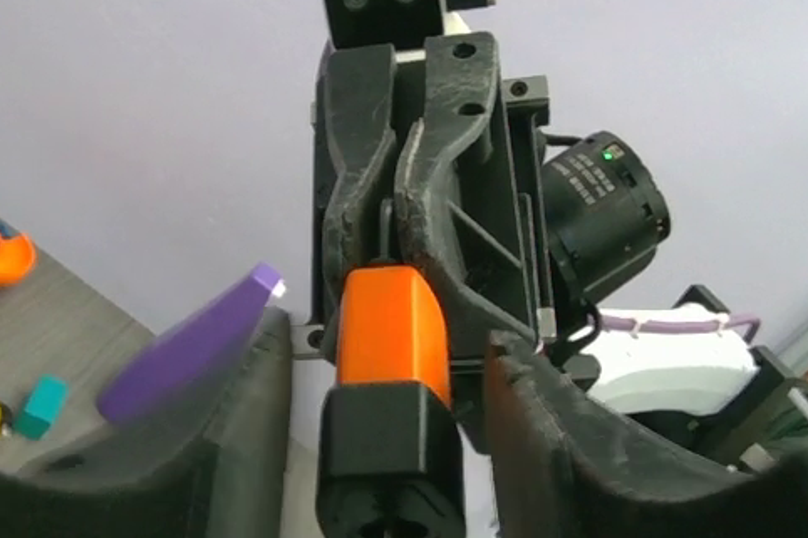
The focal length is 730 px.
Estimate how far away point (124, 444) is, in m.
0.082
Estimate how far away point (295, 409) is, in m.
0.881
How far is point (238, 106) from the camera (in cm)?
77.8
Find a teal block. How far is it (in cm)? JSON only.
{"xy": [42, 408], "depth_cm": 60.1}
